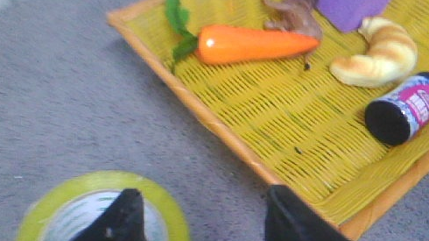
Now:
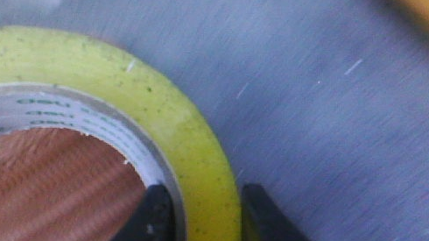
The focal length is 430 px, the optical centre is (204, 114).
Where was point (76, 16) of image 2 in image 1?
out of view
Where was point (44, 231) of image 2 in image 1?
out of view
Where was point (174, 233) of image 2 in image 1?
on the gripper
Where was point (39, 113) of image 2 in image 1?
moved
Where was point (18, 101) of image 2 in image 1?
moved
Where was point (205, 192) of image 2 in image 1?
moved
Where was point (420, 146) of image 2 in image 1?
hidden
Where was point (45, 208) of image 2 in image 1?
out of view
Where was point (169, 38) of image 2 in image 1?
out of view
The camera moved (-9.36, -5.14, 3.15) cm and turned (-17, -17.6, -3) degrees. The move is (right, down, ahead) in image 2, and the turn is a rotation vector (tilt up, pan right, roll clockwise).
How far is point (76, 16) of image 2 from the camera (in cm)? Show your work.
Same point in image 1: out of view, so can't triangulate
Estimated depth ≈ 39.1 cm
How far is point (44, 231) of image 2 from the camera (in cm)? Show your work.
Same point in image 1: out of view, so can't triangulate
Estimated depth ≈ 30.8 cm
